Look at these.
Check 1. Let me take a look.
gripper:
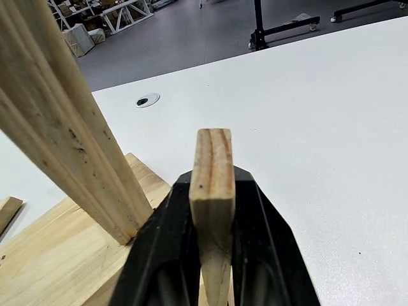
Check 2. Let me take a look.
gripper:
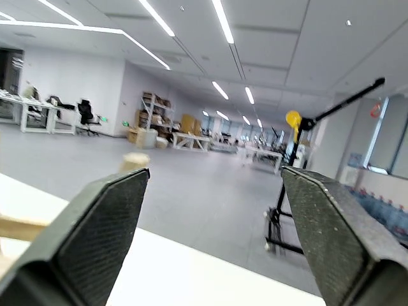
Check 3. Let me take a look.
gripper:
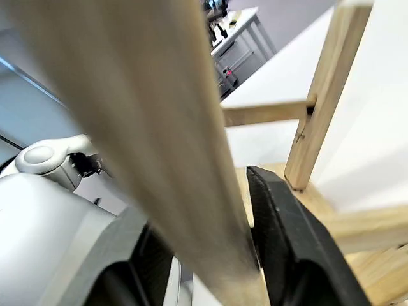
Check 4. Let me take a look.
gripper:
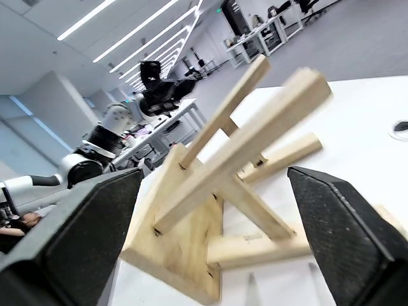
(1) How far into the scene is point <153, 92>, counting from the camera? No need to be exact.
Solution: 376 millimetres
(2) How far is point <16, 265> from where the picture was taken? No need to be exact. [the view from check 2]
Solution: 42 millimetres
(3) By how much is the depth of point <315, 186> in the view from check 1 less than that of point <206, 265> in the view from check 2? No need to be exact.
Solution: 225 millimetres
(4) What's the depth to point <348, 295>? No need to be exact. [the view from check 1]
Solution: 134 millimetres
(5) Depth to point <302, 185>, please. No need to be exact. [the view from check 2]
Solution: 82 millimetres
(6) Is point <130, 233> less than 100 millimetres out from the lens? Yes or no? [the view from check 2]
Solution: yes
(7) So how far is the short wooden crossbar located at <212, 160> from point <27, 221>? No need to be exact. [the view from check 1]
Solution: 319 millimetres
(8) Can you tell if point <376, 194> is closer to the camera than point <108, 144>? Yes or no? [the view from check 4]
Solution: yes
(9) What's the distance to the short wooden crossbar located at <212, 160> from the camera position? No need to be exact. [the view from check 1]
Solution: 67 millimetres
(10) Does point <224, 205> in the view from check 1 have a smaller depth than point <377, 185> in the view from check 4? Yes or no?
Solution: yes
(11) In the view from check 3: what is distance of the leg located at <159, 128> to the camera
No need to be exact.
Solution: 47 millimetres
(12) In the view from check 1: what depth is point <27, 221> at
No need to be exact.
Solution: 255 millimetres
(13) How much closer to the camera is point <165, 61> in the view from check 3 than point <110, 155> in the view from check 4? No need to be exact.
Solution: 405 millimetres
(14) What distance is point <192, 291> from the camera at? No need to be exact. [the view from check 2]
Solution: 338 millimetres
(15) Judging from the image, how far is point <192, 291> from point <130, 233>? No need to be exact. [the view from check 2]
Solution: 323 millimetres
